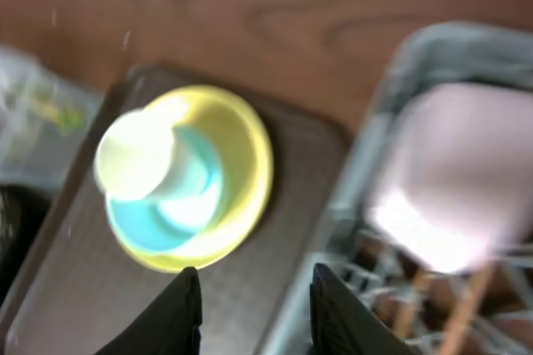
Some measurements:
- If I pad the canvas so the cup ends up centred, which side needs the extra padding, left or right?
- Left
- Sliding the cup straight sideways out of the frame, which way is the longer trip, left or right?
- Right
